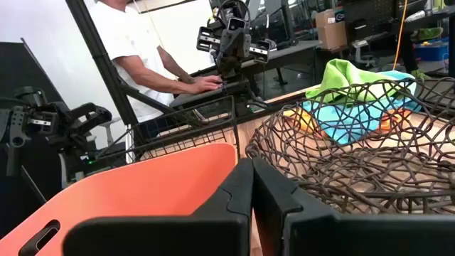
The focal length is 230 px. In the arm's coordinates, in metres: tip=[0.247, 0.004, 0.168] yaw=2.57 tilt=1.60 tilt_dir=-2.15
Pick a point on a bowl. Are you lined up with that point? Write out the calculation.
Bowl: pixel (355, 163)
Where the gripper would land if lowered vertically: below the picture
Error right in the picture ≈ 0.151 m
Error up in the picture ≈ 0.247 m
Picture right, in the arm's axes = (cos(yaw), sin(yaw)) = (cos(2.57), sin(2.57)) = (-0.841, 0.541)
Picture up, in the arm's axes = (-sin(yaw), cos(yaw)) = (-0.541, -0.841)
Move = error right × picture right + error up × picture up = 0.151 × (-0.841, 0.541) + 0.247 × (-0.541, -0.841) = (-0.261, -0.126) m
Goal = tip + move = (0.247, 0.004) + (-0.261, -0.126) = (-0.014, -0.122) m
Distance to move = √((-0.261)² + (-0.126)²) = 0.290 m
Lined up (within 0.02 m)? 0.290 ≥ 0.02, so no
